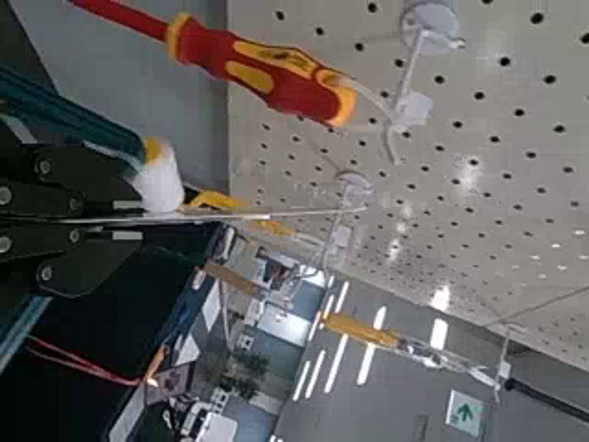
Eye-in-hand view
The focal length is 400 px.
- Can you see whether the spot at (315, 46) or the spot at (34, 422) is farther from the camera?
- the spot at (34, 422)
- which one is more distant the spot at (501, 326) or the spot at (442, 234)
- the spot at (501, 326)
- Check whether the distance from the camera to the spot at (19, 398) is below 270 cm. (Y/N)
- Y
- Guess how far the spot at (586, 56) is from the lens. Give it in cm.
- ~21.8 cm
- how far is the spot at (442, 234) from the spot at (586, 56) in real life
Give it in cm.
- ~22.2 cm
